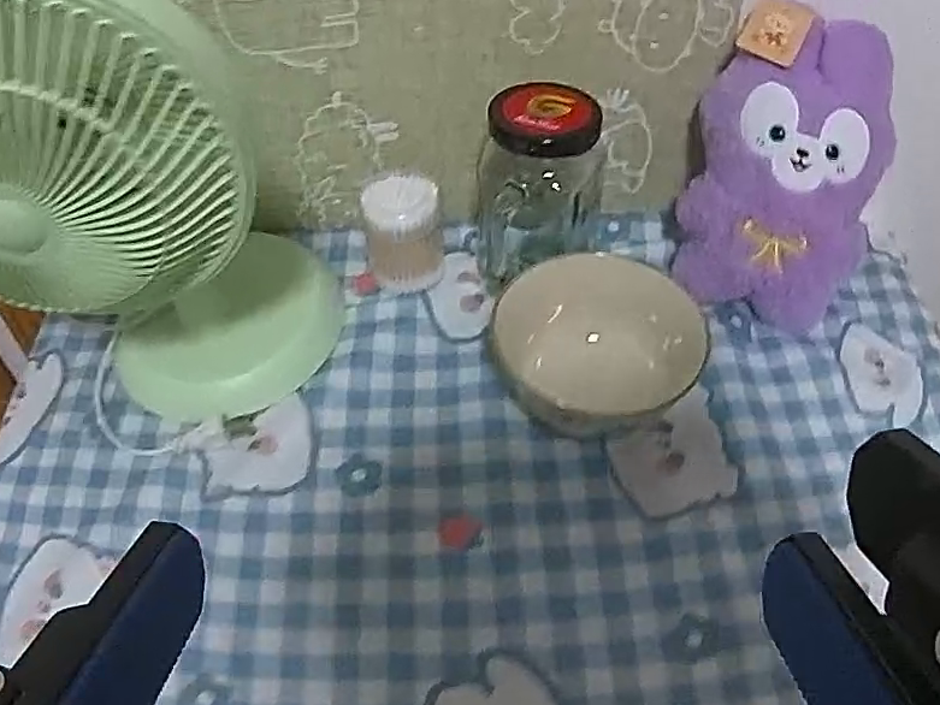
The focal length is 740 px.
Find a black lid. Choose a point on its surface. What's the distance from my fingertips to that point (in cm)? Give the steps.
Where the fingertips would meet: at (478, 518), depth: about 13.1 cm
Black lid: at (545, 122), depth: about 43.7 cm
Forward = object depth - fingertip depth = 43.7 - 13.1 = 30.6 cm
Right of the fingertips: about 4.0 cm
Down from the fingertips: about -15.9 cm
Total distance = sqrt(forward^2 + right^2 + down^2) = sqrt(30.6^2 + 4.0^2 + (-15.9)^2) = 34.7 cm
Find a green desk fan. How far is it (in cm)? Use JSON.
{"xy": [63, 158], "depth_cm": 25.4}
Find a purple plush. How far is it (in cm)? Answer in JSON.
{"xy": [790, 183], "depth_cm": 44.5}
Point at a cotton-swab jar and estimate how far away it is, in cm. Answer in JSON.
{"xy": [402, 232], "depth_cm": 49.0}
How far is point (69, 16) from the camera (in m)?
0.226
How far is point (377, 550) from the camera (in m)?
0.399
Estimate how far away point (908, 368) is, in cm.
46.6
